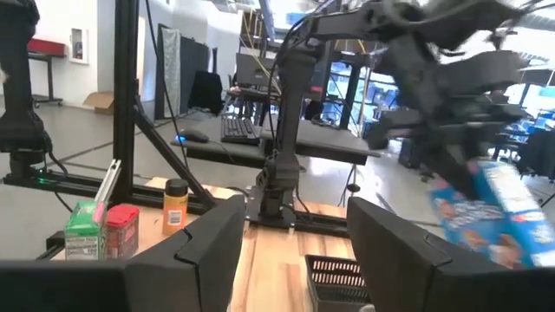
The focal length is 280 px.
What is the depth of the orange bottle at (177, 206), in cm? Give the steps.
True span ~ 4.4 cm
Edges: (164, 206), (186, 207)
Span in the image = sqrt((186 - 164)**2 + (207 - 206)**2) = 22 px
Depth = focal length * true span / span in the image = 280 * 4.4 / 22 = 56.0 cm
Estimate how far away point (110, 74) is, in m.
4.973
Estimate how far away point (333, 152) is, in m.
1.057
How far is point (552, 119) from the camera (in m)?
4.140
